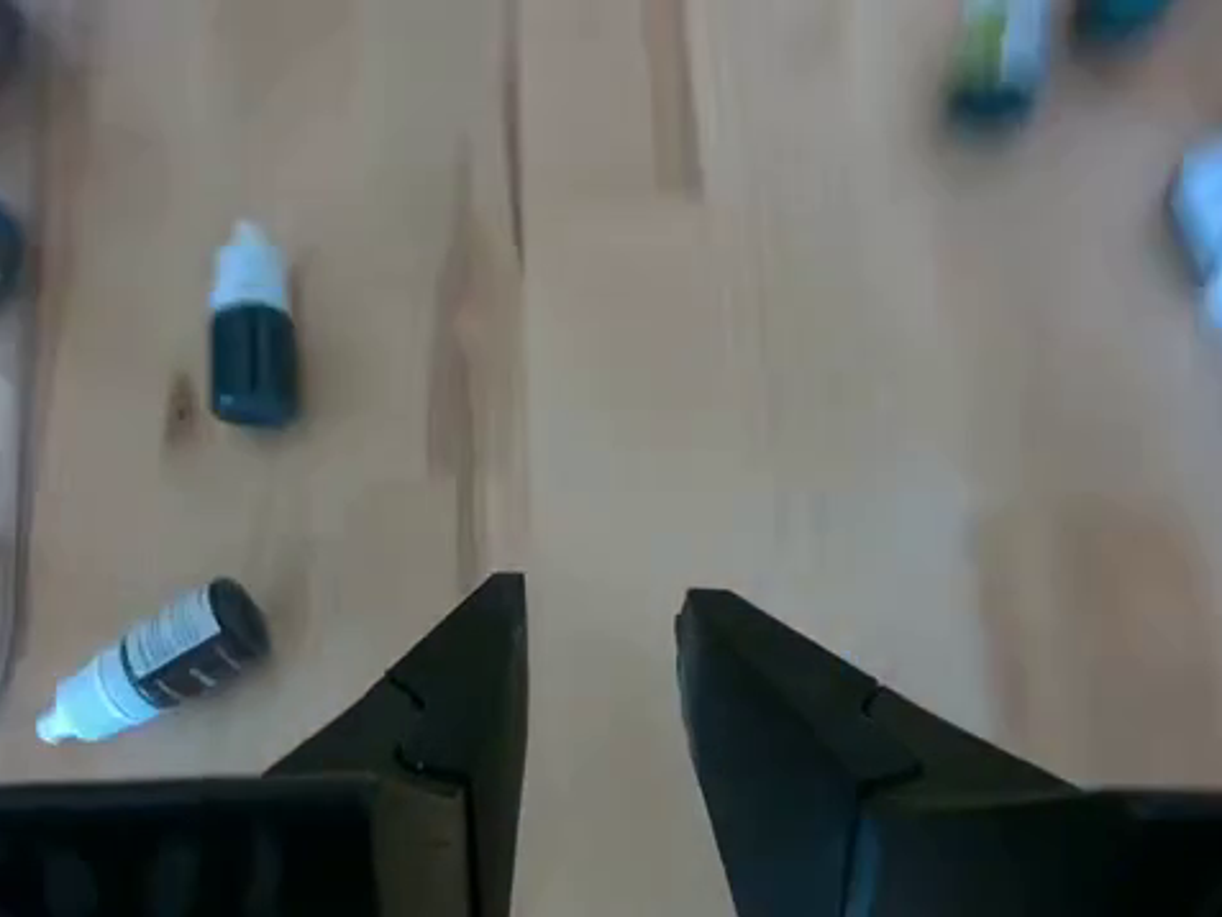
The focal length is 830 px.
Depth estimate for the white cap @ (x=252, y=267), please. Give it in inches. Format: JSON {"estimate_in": 7.5}
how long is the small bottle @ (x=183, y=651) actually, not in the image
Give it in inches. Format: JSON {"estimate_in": 2.0}
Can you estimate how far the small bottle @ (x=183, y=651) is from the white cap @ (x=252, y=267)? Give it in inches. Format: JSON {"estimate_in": 3.4}
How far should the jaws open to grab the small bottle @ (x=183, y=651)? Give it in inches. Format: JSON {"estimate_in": 0.7}
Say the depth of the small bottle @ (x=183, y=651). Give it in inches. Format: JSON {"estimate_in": 6.4}
